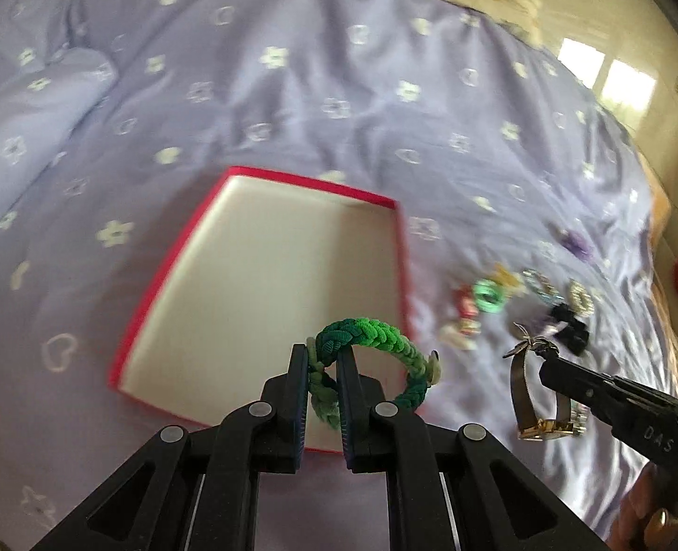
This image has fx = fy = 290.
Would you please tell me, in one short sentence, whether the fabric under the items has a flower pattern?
Yes, the fabric has flowers on it.
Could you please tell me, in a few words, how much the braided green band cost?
Sorry, the photo can't tell.
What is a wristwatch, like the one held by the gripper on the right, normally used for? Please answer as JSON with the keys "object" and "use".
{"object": "wristwatch", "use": "telling the time"}
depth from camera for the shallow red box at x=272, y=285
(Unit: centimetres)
25.9 centimetres
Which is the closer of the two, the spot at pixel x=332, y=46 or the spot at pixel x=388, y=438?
The spot at pixel x=388, y=438
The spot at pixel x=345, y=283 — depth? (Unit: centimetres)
28.1 centimetres
